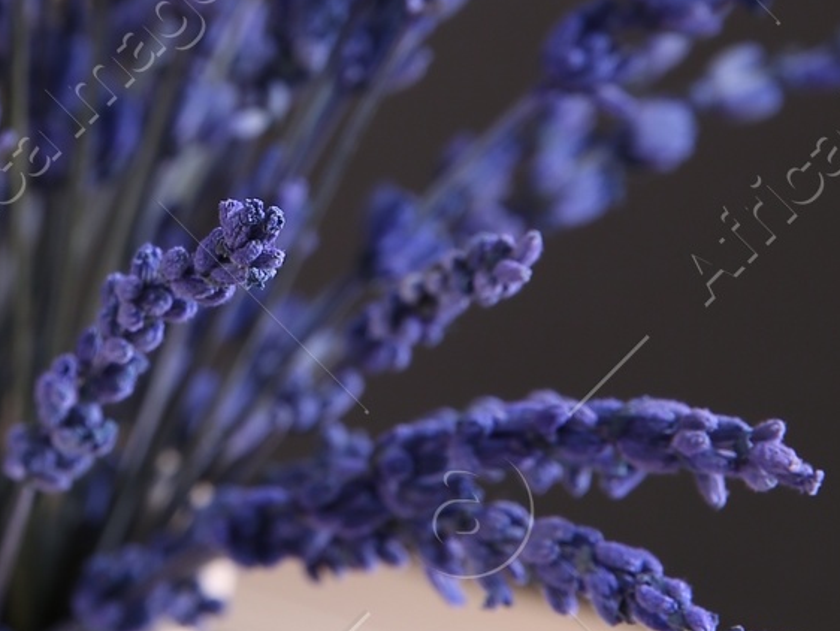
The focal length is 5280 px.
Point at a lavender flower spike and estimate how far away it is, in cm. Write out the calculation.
Pixel: (138, 340)
Edges: (9, 480), (263, 199)
Size in the image = √((263 - 9)² + (480 - 199)²) = 379 px
Physical size ≈ 3.7 cm
Distance = focal length · physical size / size in the image = 5280 · 3.7 / 379 = 51.5 cm
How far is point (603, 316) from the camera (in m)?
0.751
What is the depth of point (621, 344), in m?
0.743
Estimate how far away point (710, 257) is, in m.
0.766
